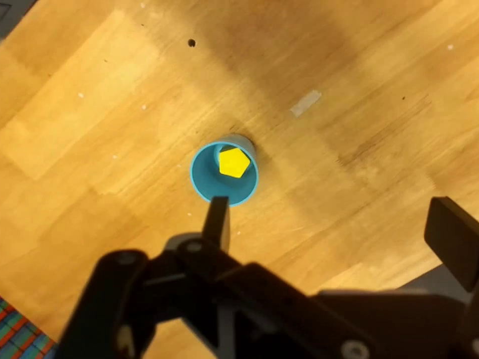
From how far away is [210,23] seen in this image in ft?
1.45

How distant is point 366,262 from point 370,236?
0.04m

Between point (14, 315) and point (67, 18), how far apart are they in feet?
1.61

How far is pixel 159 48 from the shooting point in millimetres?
458

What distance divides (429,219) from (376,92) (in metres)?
0.32

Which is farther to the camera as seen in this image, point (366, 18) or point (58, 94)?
point (58, 94)

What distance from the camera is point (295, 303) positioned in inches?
3.22

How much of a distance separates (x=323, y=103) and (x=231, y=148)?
0.13 m

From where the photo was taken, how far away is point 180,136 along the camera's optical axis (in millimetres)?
492

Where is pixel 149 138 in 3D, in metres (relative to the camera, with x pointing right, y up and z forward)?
(-0.120, 0.055, 0.499)

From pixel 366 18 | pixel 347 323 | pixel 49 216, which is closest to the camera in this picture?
pixel 347 323

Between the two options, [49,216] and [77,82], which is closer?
[77,82]

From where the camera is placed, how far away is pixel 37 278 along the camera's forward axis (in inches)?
23.74

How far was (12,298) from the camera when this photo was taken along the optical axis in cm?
62.4

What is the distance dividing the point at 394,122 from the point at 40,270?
22.40 inches

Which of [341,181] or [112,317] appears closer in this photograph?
[112,317]

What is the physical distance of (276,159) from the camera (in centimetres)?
48.5

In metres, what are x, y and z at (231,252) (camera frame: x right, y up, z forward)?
(-0.012, -0.109, 0.544)

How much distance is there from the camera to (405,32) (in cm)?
41.1

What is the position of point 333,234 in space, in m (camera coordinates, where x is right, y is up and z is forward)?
(0.134, -0.078, 0.511)

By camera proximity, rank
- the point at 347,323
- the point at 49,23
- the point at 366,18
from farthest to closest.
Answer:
the point at 49,23 > the point at 366,18 > the point at 347,323

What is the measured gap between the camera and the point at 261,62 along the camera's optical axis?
1.465 ft

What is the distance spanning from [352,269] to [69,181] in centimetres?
42.5
